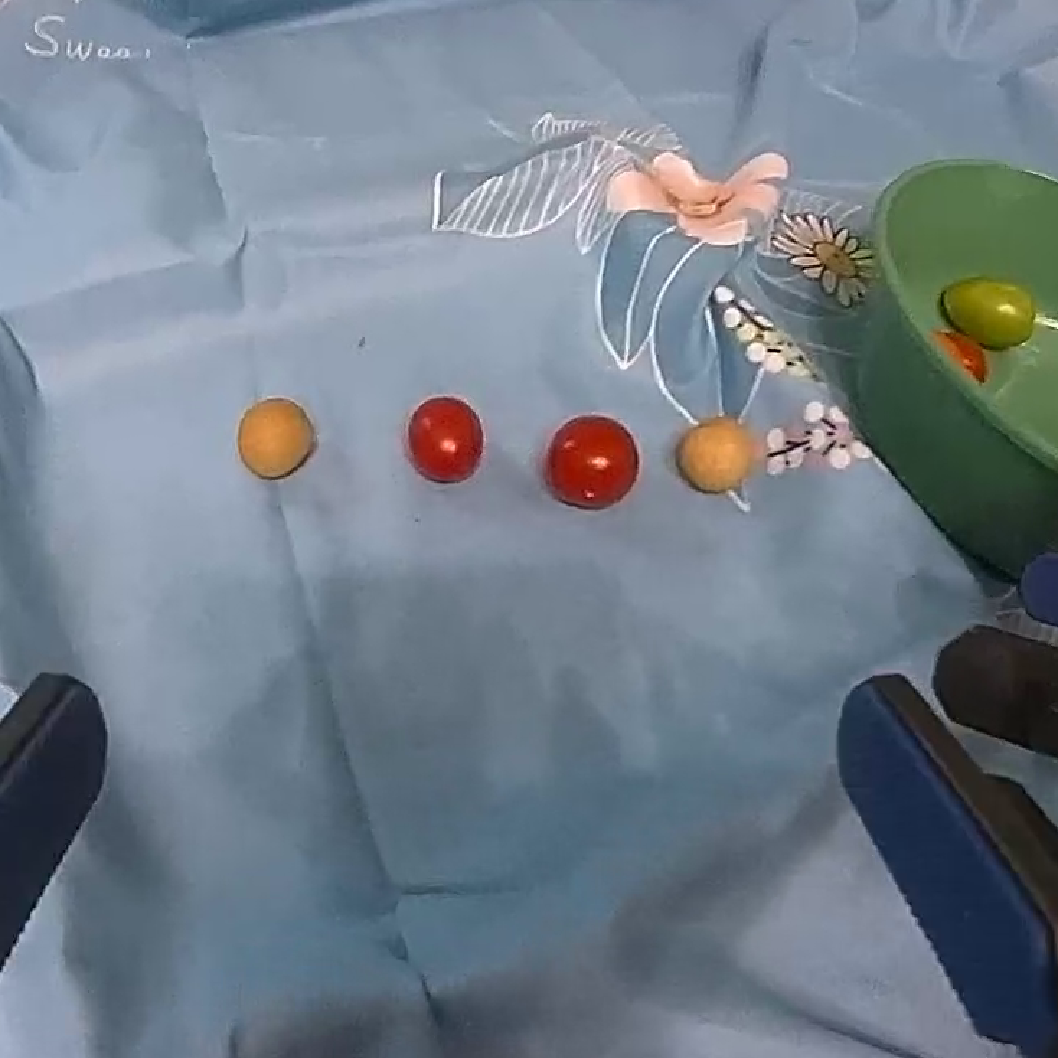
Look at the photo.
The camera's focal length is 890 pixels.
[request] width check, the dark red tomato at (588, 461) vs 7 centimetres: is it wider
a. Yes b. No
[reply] b. No
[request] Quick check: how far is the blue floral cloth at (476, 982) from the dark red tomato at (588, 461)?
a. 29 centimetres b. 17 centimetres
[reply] b. 17 centimetres
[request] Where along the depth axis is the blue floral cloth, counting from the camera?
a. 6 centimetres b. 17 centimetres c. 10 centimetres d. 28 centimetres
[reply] b. 17 centimetres
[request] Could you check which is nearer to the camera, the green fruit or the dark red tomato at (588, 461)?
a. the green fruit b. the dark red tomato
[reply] b. the dark red tomato
